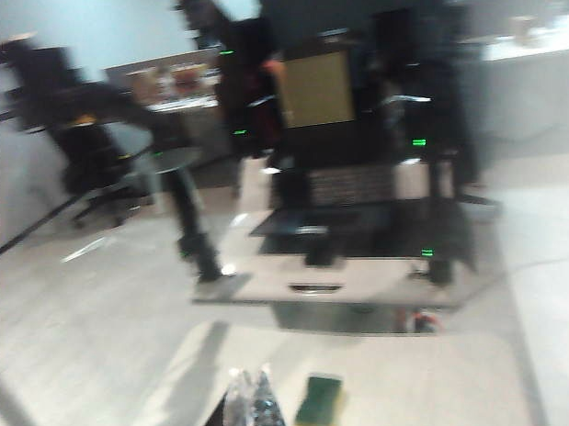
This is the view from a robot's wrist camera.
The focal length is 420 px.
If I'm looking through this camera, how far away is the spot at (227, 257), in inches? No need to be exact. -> 50 inches
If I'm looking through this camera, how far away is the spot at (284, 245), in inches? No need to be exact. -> 50 inches
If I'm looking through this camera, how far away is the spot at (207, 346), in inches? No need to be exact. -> 40 inches
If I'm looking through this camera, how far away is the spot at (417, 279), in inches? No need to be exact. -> 40 inches
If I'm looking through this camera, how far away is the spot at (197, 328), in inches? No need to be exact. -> 42 inches
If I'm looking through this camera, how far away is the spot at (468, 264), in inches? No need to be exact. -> 42 inches
